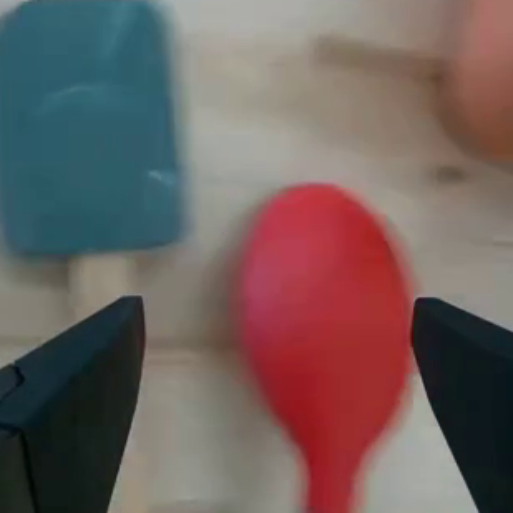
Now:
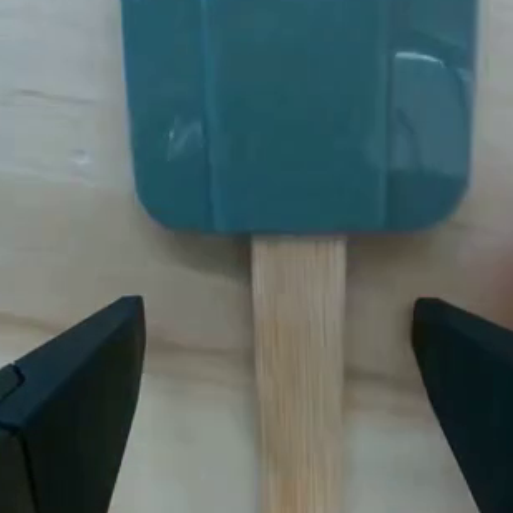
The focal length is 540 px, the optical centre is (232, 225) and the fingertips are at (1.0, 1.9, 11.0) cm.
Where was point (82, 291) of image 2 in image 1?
out of view
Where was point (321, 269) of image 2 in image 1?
[117, 275]
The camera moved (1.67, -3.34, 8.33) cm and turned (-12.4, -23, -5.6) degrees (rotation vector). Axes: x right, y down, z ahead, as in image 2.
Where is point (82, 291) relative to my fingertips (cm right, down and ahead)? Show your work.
In image 1: out of view, so can't triangulate
Depth ≈ 11.7 cm
Right of the camera = (x - centre x) × depth / focal length = (82 - 232) × 11.7 / 540 = -3.2 cm
Down from the camera = (y - centre y) × depth / focal length = (291 - 225) × 11.7 / 540 = 1.4 cm
Offset = (right, down, depth) - fingertips = (-3.2, 1.4, 11.7) - (1.0, 1.9, 11.0) = (-4.2, -0.5, 0.7) cm
Between the fingers? maybe
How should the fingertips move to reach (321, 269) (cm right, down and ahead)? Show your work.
In image 1: (117, 275)
Lens distortion: small
With the camera's turn undone = (117, 275) rotated by (12.4, 23, 5.6) degrees = (339, 156)
Shift in y = 156 - 269 = -113 px
Pixels from centre = 156 - 225 = -69 px
Depth = (focal length × move down - pixels from centre × move ahead) / shift = (540 × (-3.34) - (-69) × 8.33) / (-113) = (-1803.6 - (-574.77)) / (-113) = -1228.83 / (-113) = 10.9 cm
Right of the camera = (x - centre x) × depth / focal length = (321 - 232) × 10.9 / 540 = 1.8 cm
Down from the camera = (y - centre y) × depth / focal length = (269 - 225) × 10.9 / 540 = 0.9 cm
Offset = (right, down, depth) - fingertips = (1.8, 0.9, 10.9) - (1.0, 1.9, 11.0) = (0.8, -1.0, -0.1) cm
Between the fingers? maybe
